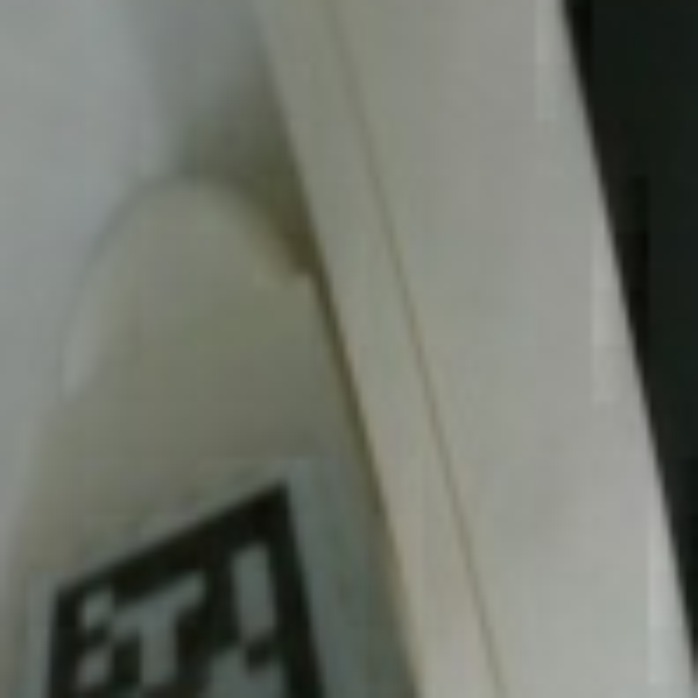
Camera-to-point at [490, 38] range (cm)?

11.3 cm.

Compute the depth of the point at [638, 405] in camera coordinates. [cm]

12.5 cm.

Range to the point at [52, 532] (cm)?

9.8 cm.

What's the depth of the point at [172, 623] in this frame (cm)?

8.5 cm.

